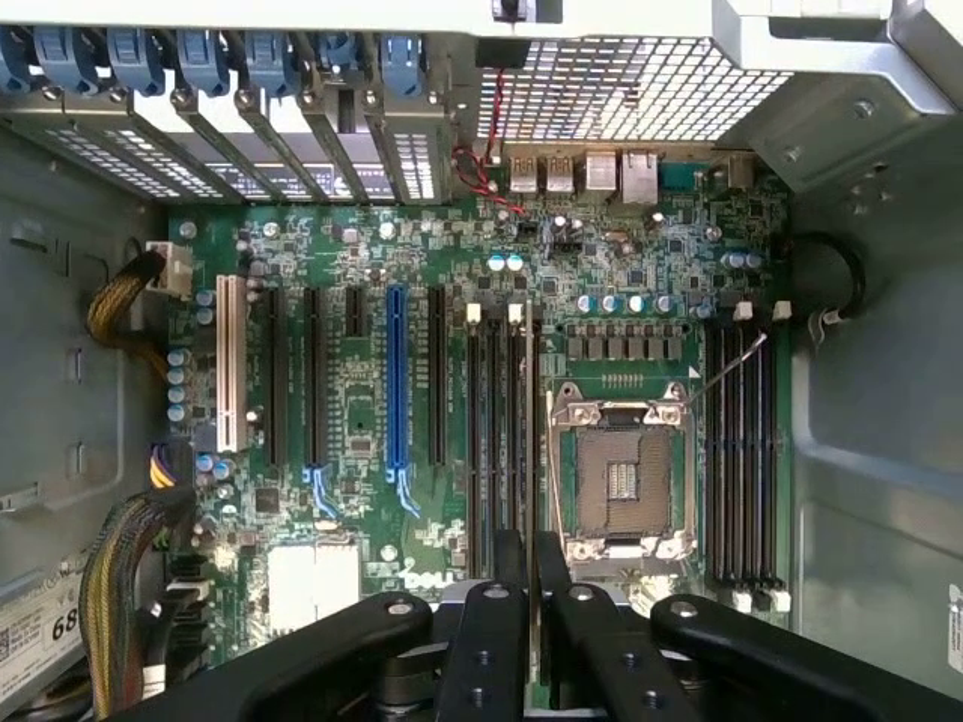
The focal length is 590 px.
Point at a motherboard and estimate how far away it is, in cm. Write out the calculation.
Pixel: (407, 382)
Opposite edges: (172, 433), (787, 387)
Span in the image = sqrt((787 - 172)^2 + (433 - 387)^2) = 617 px
Physical span ≈ 31.9 cm
Depth = focal length * physical span / span in the image = 590 * 31.9 / 617 = 30.5 cm
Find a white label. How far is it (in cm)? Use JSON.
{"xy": [38, 623], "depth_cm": 21.8}
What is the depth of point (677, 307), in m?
0.309
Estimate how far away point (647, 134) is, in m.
0.263
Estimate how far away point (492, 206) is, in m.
0.305
